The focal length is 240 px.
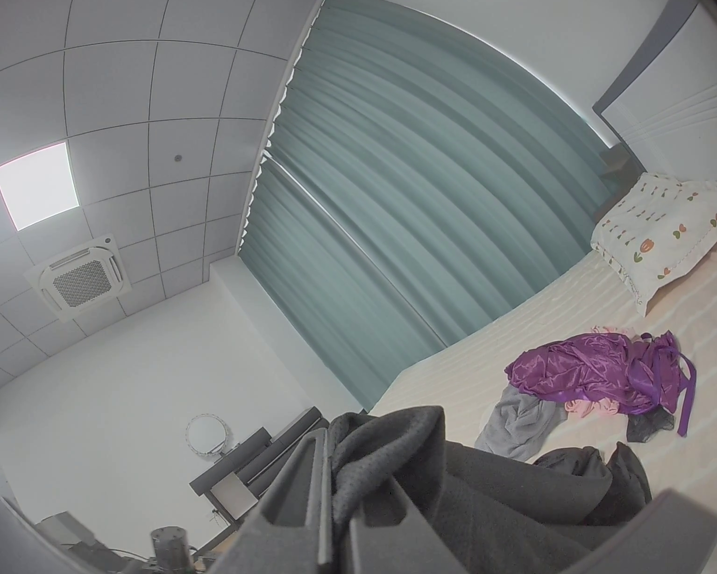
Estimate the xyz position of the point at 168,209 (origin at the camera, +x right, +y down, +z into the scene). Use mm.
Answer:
(-1815, -799, 1881)

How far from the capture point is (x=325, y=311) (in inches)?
103.54

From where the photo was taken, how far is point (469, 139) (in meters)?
1.313

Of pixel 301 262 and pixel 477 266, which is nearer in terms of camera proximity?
pixel 477 266

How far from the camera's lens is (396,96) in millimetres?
1425

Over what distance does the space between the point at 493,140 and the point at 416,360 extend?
1791 mm

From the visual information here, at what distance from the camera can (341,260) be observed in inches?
87.99

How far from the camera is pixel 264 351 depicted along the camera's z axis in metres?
2.866

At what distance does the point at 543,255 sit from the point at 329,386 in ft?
8.597

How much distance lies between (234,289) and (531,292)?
10.479 ft

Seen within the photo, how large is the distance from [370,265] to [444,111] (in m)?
1.272

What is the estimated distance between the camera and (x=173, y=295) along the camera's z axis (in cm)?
279.9

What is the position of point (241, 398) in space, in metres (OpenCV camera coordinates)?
(-1.416, 1.359, 2.554)

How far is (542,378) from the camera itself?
46.4cm

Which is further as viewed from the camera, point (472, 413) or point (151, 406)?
point (151, 406)

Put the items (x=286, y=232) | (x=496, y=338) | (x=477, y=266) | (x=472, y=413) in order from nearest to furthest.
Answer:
1. (x=472, y=413)
2. (x=496, y=338)
3. (x=477, y=266)
4. (x=286, y=232)

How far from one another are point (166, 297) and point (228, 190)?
5.710ft

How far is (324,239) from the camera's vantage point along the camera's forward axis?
2.259 m

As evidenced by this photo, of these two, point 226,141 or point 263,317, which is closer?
point 226,141

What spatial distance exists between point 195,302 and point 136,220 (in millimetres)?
1556

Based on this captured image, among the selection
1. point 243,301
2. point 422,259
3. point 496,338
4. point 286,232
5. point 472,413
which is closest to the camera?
point 472,413

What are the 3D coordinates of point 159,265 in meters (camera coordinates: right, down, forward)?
(-2.296, -0.296, 2.250)

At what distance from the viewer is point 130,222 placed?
160.4 centimetres
